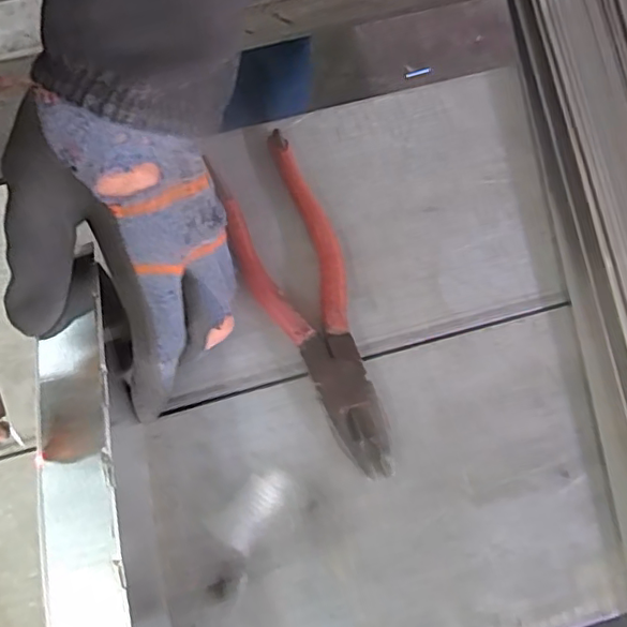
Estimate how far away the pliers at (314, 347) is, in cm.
32.2
